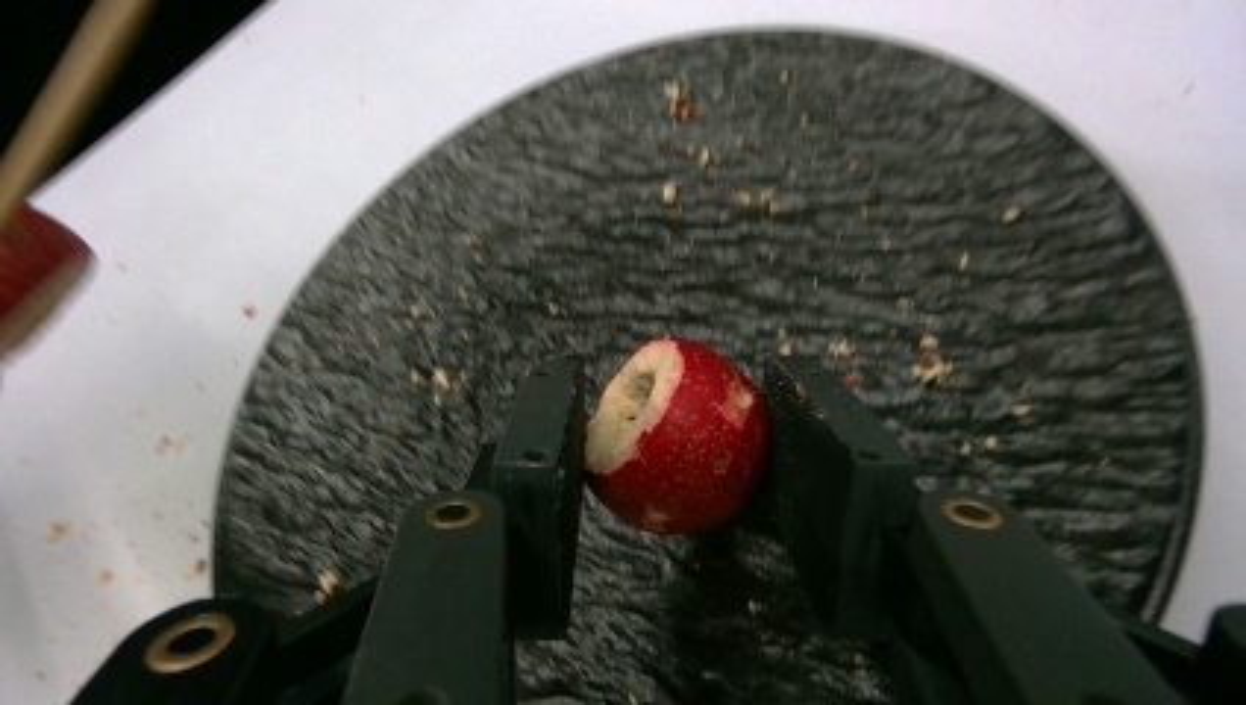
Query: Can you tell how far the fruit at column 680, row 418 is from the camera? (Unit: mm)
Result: Around 86 millimeters
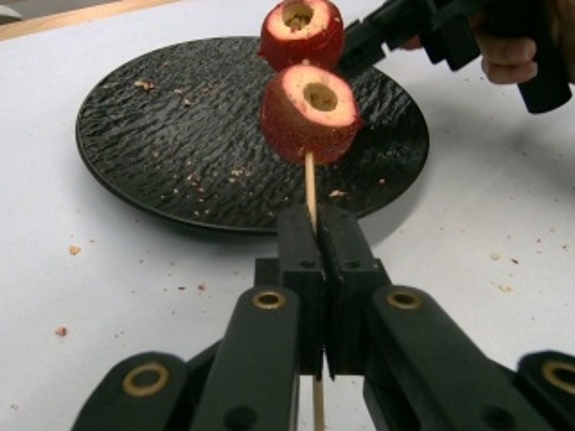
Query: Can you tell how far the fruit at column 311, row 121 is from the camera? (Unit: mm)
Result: Around 94 millimeters
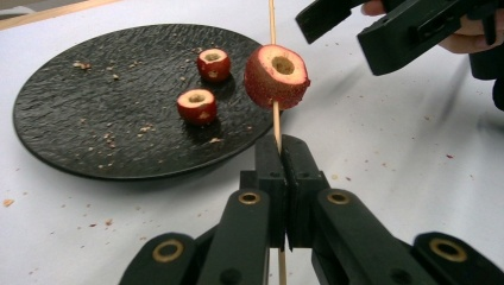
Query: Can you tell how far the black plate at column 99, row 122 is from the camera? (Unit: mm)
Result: Around 189 millimeters
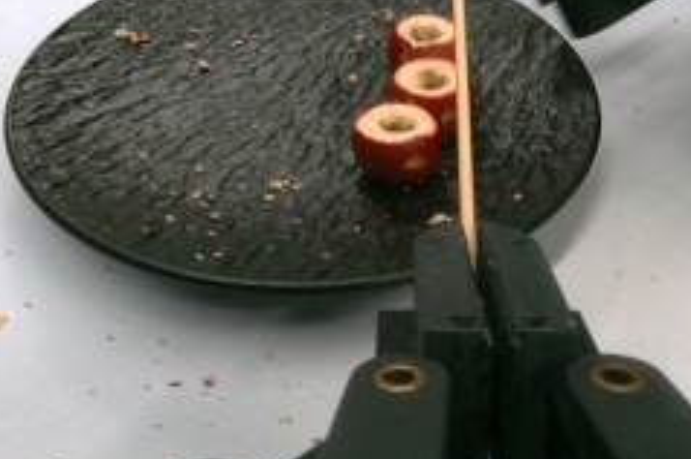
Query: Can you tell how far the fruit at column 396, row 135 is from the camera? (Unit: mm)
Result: Around 201 millimeters
